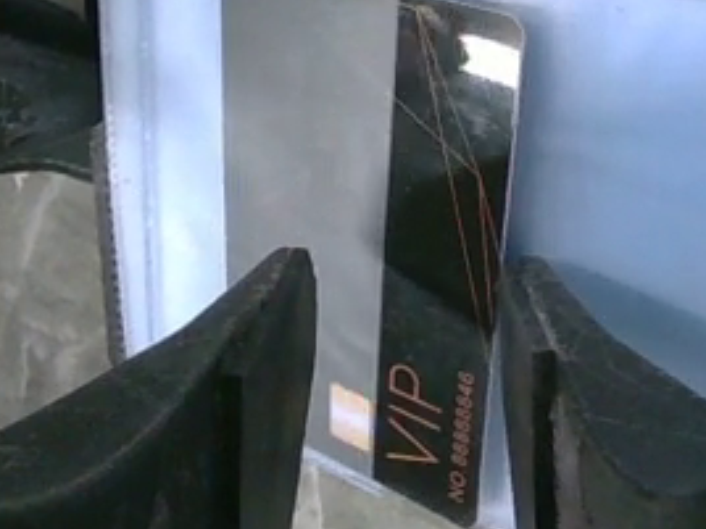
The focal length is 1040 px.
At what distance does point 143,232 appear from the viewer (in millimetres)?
194

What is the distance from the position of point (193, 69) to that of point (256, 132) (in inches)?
0.62

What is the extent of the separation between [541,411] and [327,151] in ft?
0.263

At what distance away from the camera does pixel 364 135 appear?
0.508 feet

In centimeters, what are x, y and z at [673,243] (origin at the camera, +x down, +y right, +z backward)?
(-0.3, 4.3, -13.5)

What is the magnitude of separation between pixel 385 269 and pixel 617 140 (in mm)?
45

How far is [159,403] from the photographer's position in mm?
94

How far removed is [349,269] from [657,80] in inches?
2.38

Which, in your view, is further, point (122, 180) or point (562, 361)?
point (122, 180)

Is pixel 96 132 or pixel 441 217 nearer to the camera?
pixel 441 217

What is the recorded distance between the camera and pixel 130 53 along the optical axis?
7.04 inches

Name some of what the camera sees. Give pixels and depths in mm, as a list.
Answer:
- dark card (433, 214): 153 mm

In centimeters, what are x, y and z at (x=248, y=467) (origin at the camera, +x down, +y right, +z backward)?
(1.9, -1.0, -10.1)

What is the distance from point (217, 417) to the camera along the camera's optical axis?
9.1 centimetres

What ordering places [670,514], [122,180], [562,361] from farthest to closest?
1. [122,180]
2. [562,361]
3. [670,514]

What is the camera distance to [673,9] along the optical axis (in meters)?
0.124

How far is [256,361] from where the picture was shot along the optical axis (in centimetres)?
10.9

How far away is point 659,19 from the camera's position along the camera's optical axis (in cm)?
12.5
